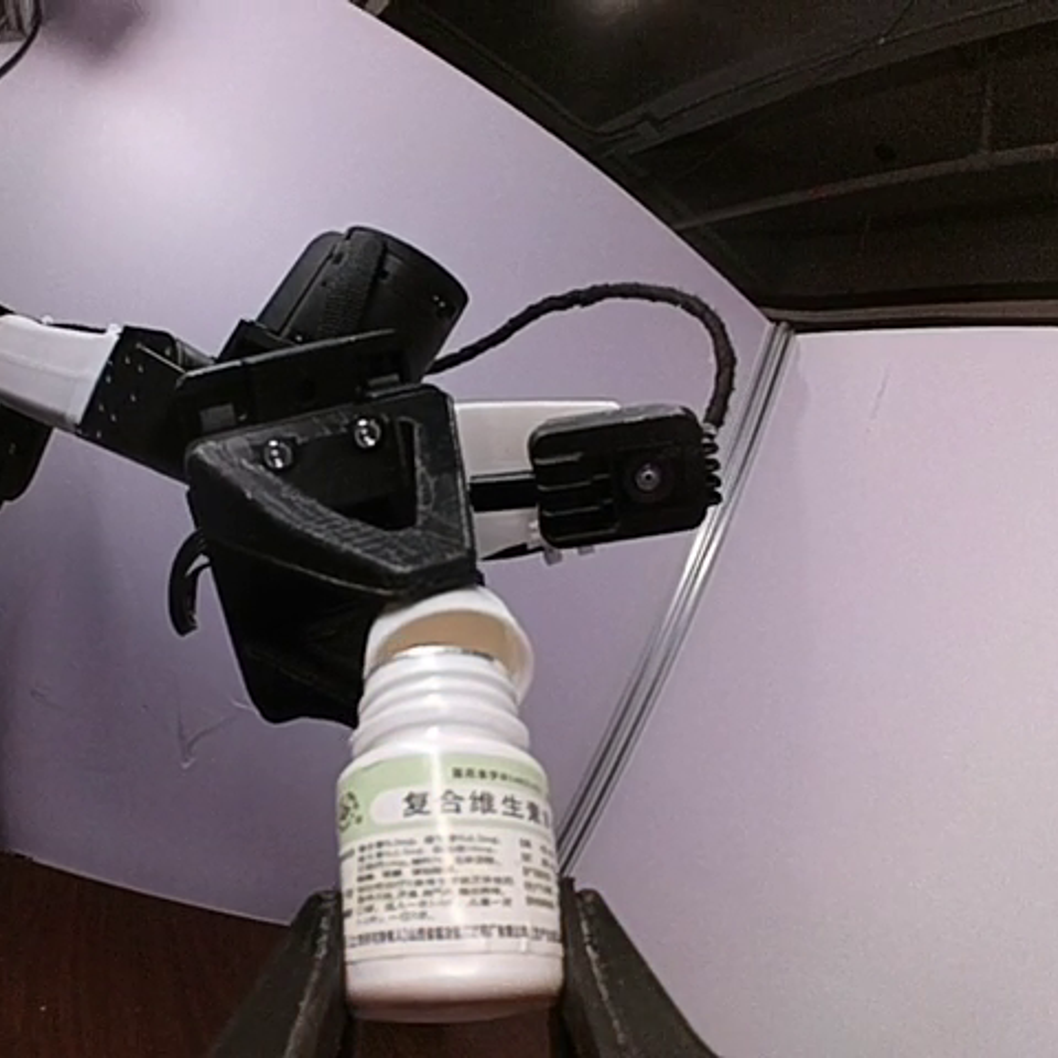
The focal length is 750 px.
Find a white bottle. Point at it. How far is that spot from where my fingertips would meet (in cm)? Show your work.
Where the fingertips would meet: pixel (455, 923), depth ≈ 9.2 cm
White bottle: pixel (448, 869), depth ≈ 7.7 cm
Ahead = object depth − fingertip depth = 7.7 − 9.2 = -1.5 cm
Right of the fingertips ≈ -0.1 cm
Down from the fingertips ≈ -1.6 cm
Total distance = √(ahead² + right² + down²) = √((-1.5)² + (-0.1)² + (-1.6)²) = 2.2 cm
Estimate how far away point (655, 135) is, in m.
2.817
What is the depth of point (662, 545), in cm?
93.9
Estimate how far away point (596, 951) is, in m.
0.074
